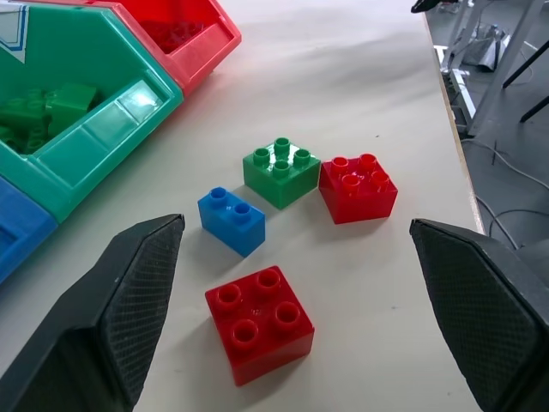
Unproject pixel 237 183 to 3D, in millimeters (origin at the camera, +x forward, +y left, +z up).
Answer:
(215, 24, 15)

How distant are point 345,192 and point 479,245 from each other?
0.341 ft

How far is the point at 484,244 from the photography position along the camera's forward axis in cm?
7.5

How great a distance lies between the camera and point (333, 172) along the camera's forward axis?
189mm

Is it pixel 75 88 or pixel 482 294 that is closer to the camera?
pixel 482 294

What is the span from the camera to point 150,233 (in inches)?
3.20

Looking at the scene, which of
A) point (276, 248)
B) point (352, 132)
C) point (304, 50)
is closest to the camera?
point (276, 248)

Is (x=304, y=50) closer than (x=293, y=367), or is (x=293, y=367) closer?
(x=293, y=367)

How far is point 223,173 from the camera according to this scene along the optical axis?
0.221 m

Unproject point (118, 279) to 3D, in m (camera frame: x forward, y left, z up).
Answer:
(0.064, 0.030, -0.014)

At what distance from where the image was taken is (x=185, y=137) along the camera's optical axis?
24.8cm

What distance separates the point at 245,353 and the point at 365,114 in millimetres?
212

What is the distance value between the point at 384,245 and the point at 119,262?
0.453 ft

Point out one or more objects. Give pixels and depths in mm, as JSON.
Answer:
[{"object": "small blue block", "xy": [232, 221], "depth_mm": 164}, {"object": "green block", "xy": [281, 172], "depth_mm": 186}]

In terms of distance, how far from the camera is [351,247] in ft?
0.571

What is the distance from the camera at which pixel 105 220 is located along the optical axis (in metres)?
0.190

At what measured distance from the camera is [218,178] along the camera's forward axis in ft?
0.712

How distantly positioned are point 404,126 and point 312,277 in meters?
0.154
